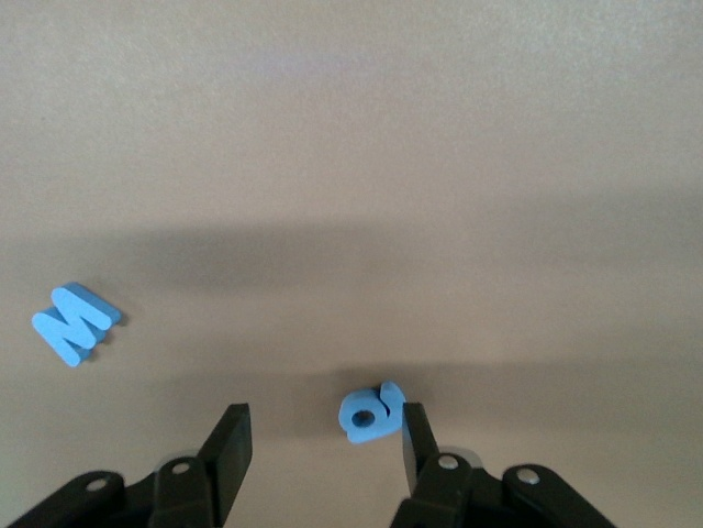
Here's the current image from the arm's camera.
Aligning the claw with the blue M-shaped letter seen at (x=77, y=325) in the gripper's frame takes 12.7 cm left and 2.5 cm up.
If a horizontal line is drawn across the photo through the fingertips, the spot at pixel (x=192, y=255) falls above it.
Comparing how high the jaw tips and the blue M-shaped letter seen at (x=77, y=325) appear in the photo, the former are lower.
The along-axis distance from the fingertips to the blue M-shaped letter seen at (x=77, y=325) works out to 5.1 cm.
